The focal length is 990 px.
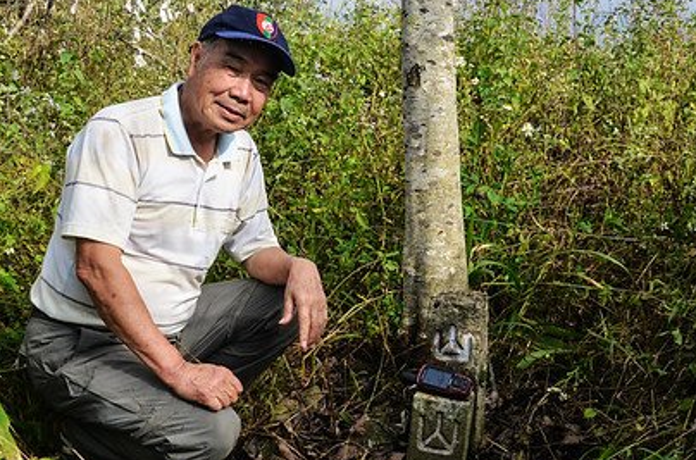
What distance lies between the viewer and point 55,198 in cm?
417

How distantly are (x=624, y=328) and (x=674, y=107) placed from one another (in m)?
1.08

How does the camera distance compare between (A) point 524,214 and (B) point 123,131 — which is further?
(A) point 524,214

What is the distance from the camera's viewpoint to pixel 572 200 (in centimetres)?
383

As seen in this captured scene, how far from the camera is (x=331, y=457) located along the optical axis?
3.41m

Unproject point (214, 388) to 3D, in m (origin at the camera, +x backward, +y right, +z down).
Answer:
(-3.06, -0.40, 0.48)

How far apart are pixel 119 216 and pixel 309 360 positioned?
0.99m

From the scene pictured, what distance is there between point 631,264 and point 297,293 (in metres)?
1.26

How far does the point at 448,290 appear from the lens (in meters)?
3.41

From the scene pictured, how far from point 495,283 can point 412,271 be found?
1.07 feet

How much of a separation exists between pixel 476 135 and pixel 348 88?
0.84m

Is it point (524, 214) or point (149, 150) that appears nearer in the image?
point (149, 150)

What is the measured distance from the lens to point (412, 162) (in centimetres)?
340

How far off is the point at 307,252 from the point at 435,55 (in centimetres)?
99

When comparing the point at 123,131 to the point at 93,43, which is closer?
the point at 123,131

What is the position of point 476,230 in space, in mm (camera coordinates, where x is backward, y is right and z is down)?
(-3732, 490, 0)

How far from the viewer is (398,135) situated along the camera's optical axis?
416cm

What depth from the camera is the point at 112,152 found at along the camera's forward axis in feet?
9.78

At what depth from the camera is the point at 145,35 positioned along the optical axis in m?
6.22

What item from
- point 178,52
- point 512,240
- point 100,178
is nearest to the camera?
point 100,178

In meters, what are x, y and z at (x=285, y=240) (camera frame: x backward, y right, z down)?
(-3.99, -0.24, 0.04)

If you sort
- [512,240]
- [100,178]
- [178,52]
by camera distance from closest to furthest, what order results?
[100,178] < [512,240] < [178,52]

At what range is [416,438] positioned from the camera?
3201 mm
